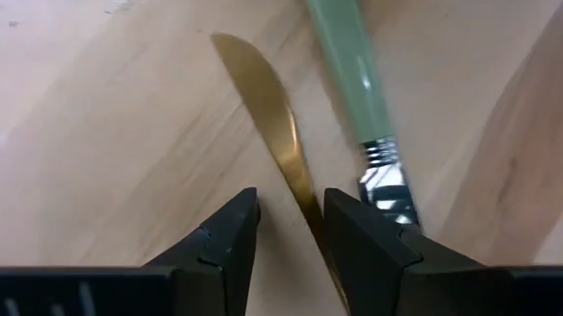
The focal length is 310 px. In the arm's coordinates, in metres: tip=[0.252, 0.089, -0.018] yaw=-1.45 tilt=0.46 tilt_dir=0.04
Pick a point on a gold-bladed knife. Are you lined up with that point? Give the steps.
Gold-bladed knife: pixel (277, 156)
Spot straight below the gripper: (293, 202)
Offset right in the picture ≈ -0.006 m
Offset up in the picture ≈ 0.016 m
Picture right, in the arm's axes = (cos(yaw), sin(yaw)) = (cos(-1.45), sin(-1.45)) = (0.121, -0.993)
Picture up, in the arm's axes = (-sin(yaw), cos(yaw)) = (0.993, 0.121)
Move = offset right · picture right + offset up · picture up = -0.006 · (0.121, -0.993) + 0.016 · (0.993, 0.121) = (0.015, 0.008) m
Goal = tip + move = (0.252, 0.089) + (0.015, 0.008) = (0.267, 0.097) m
Length of the move = √(0.015² + 0.008²) = 0.017 m
Lined up (within 0.02 m)? 0.017 < 0.02, so yes
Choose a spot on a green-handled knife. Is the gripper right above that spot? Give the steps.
Green-handled knife: pixel (349, 79)
Spot straight below the gripper: (293, 202)
Offset right in the picture ≈ 0.017 m
Offset up in the picture ≈ 0.040 m
Picture right, in the arm's axes = (cos(yaw), sin(yaw)) = (cos(-1.45), sin(-1.45)) = (0.121, -0.993)
Picture up, in the arm's axes = (-sin(yaw), cos(yaw)) = (0.993, 0.121)
Move = offset right · picture right + offset up · picture up = 0.017 · (0.121, -0.993) + 0.040 · (0.993, 0.121) = (0.042, -0.012) m
Goal = tip + move = (0.252, 0.089) + (0.042, -0.012) = (0.294, 0.077) m
Length of the move = √(0.042² + (-0.012)²) = 0.044 m
Lined up (within 0.02 m)? 0.044 ≥ 0.02, so no
